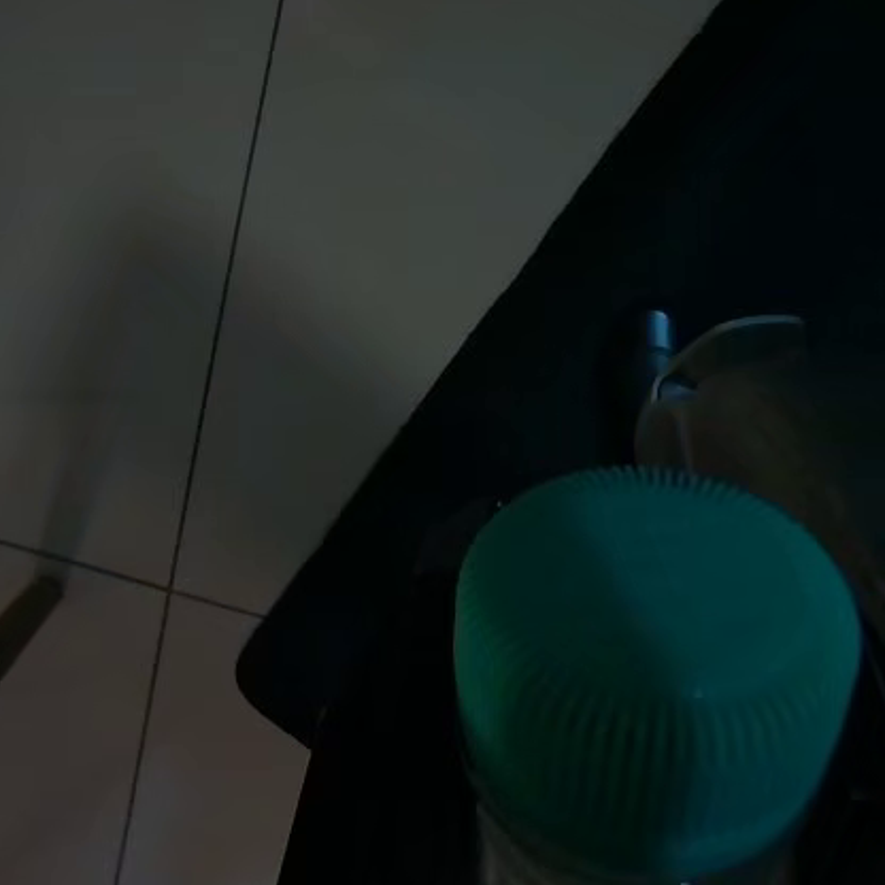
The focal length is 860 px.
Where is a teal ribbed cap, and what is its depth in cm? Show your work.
Location: (660, 637)
Edge pixels: (609, 870), (688, 476)
Apparent span = √((688 - 609)² + (870 - 476)²) = 402 px
True span ≈ 3.1 cm
Depth = focal length × true span / apparent span = 860 × 3.1 / 402 = 6.6 cm
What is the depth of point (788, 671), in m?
0.063
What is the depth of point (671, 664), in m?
0.061
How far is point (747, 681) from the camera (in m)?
0.062
